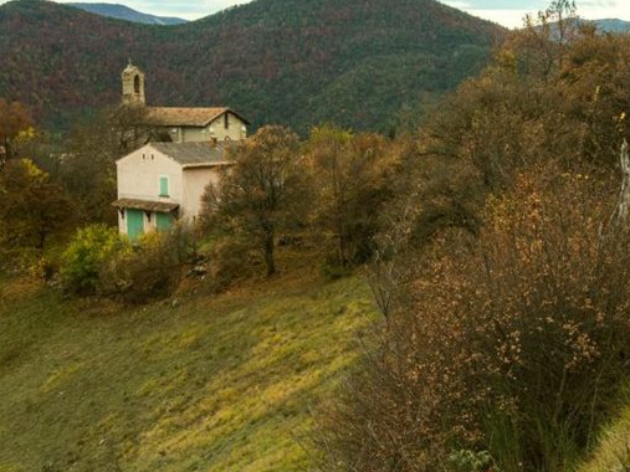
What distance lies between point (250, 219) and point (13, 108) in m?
50.1

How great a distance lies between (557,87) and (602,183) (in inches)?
586

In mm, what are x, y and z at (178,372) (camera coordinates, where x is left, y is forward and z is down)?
(4586, 23742, 4606)

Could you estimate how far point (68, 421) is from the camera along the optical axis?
2288 centimetres

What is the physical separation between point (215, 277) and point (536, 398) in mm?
27374

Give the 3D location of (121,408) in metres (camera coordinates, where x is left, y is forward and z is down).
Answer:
(6.10, 22.44, 5.45)

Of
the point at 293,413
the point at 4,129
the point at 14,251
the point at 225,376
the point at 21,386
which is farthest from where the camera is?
the point at 4,129

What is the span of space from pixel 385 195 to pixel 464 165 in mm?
8874

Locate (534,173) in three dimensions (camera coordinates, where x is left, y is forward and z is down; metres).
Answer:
(-4.38, 13.01, -1.25)

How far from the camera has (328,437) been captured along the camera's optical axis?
819cm

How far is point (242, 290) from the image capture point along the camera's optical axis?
31966 millimetres

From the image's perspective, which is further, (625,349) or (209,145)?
(209,145)

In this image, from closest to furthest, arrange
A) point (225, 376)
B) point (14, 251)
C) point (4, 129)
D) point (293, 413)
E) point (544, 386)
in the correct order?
point (544, 386)
point (293, 413)
point (225, 376)
point (14, 251)
point (4, 129)

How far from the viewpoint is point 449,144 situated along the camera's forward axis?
2477cm

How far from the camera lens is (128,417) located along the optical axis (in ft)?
70.4

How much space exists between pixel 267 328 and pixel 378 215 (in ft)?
25.3

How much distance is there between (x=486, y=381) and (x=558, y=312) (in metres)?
1.09

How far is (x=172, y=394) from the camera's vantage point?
22.0m

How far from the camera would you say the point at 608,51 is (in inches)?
1178

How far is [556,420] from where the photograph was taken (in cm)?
685

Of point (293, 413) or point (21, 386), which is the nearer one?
point (293, 413)

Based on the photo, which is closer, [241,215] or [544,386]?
[544,386]

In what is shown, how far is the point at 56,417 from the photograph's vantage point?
23.6 metres
